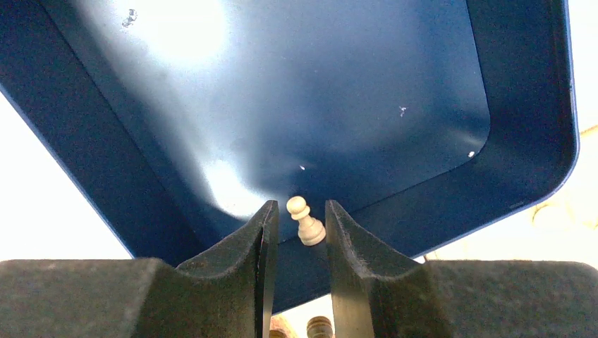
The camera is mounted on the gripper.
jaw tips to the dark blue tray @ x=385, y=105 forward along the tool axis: 2.0 in
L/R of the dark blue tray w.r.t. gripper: Right
